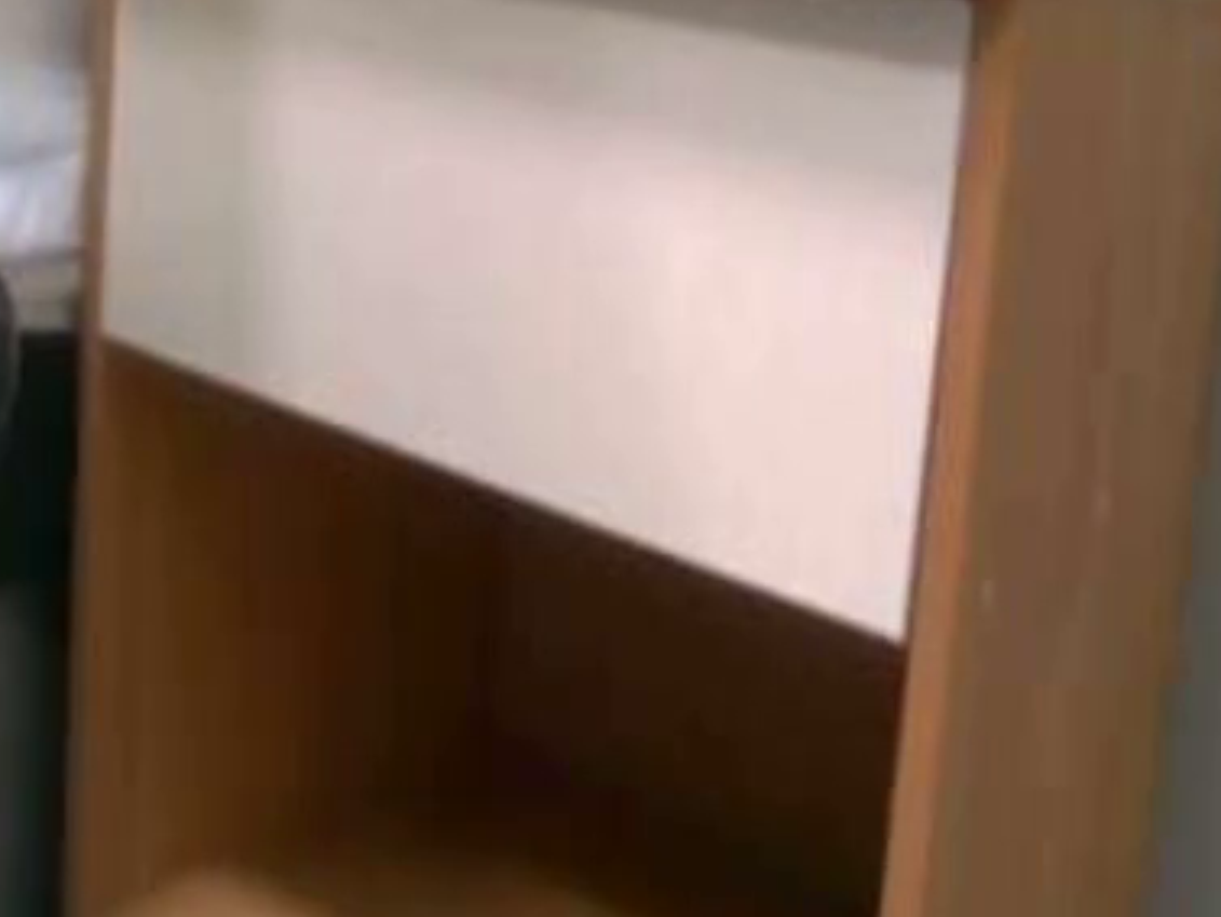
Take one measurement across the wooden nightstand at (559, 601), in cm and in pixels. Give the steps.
Physical size ≈ 50.3 cm
Edges: (83, 551), (1171, 667)
Size in the image = √((1171 - 83)² + (667 - 551)²) = 1094 px
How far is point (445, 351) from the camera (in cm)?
58.2
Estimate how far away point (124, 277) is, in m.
0.690
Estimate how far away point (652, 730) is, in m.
0.950
